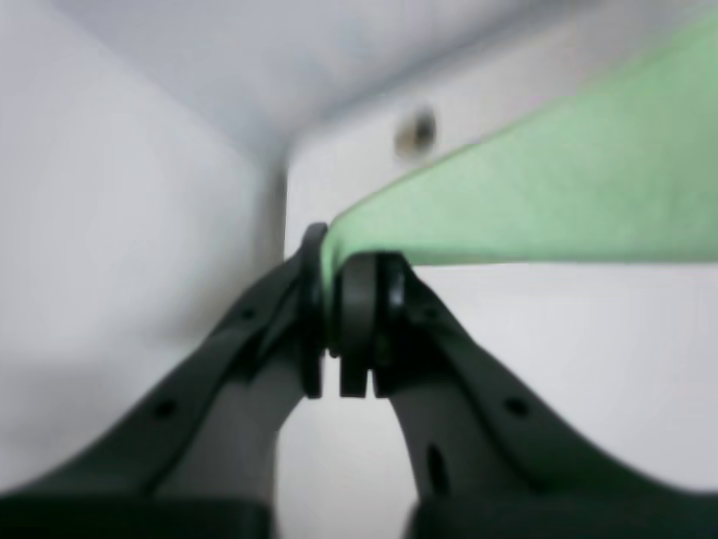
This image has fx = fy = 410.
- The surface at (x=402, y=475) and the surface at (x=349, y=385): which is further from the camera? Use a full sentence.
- For the surface at (x=402, y=475) versus the surface at (x=349, y=385), the deeper object is the surface at (x=402, y=475).
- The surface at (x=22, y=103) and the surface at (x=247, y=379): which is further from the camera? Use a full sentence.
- For the surface at (x=22, y=103) versus the surface at (x=247, y=379), the deeper object is the surface at (x=22, y=103).
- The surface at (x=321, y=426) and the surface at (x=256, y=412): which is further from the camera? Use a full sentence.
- For the surface at (x=321, y=426) versus the surface at (x=256, y=412), the deeper object is the surface at (x=321, y=426).
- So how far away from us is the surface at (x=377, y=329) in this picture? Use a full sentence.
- The surface at (x=377, y=329) has a depth from the camera of 96 millimeters.
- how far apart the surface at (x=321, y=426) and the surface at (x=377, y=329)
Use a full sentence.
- The surface at (x=321, y=426) and the surface at (x=377, y=329) are 441 millimeters apart.
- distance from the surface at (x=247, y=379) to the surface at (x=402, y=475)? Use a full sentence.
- As the crow flies, the surface at (x=247, y=379) to the surface at (x=402, y=475) is 414 millimeters.
